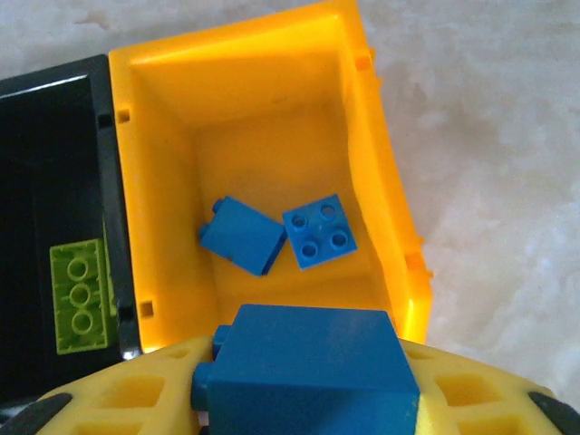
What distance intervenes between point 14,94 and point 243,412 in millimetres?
194

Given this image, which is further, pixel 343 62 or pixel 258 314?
pixel 343 62

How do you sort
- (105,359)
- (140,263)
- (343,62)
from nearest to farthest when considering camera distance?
(140,263), (343,62), (105,359)

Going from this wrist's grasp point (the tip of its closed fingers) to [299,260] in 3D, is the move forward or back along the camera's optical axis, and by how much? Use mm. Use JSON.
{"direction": "forward", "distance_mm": 93}

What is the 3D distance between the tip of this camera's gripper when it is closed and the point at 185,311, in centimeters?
9.7

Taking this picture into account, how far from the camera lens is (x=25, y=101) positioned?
180 mm

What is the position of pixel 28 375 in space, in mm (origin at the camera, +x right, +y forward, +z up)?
(-163, 220, -96)

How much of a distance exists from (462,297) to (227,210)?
149 mm

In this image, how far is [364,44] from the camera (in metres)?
0.158

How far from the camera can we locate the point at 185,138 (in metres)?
0.223

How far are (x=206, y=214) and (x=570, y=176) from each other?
0.228 metres

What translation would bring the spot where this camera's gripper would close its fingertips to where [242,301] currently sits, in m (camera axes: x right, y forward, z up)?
(-0.031, 0.131, -0.015)

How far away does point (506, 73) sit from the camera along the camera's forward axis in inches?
8.93

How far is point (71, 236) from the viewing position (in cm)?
24.3

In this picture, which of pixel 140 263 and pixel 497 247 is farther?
pixel 497 247

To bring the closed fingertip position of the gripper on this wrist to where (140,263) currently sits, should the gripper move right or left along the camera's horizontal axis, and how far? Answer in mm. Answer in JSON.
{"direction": "left", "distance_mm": 66}

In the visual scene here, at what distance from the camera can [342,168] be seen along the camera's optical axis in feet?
0.751

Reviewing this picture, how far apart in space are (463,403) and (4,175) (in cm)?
27.9

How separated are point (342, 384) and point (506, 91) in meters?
0.236

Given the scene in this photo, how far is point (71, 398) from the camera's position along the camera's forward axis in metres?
0.062

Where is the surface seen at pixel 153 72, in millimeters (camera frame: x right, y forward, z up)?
(-67, 174, 73)

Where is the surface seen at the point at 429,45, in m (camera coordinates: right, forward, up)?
(0.092, 0.235, 0.117)

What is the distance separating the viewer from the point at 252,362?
0.223ft

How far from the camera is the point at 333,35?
0.172 m

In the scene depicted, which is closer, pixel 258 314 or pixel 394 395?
pixel 394 395

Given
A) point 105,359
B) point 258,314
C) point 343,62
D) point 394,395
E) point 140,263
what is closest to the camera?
point 394,395

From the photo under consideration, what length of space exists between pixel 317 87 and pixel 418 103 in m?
0.068
